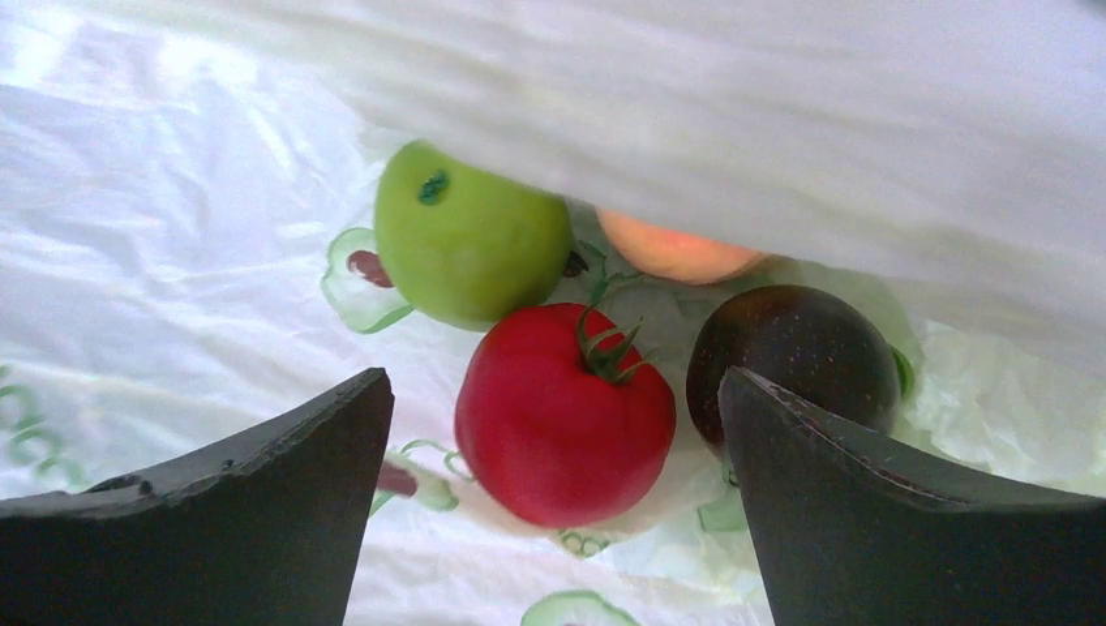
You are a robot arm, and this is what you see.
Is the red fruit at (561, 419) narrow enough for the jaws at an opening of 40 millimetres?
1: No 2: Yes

1

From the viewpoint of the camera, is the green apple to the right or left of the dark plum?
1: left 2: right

1

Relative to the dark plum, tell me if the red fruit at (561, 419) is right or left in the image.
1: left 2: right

1

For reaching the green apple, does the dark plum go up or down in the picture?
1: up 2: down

1

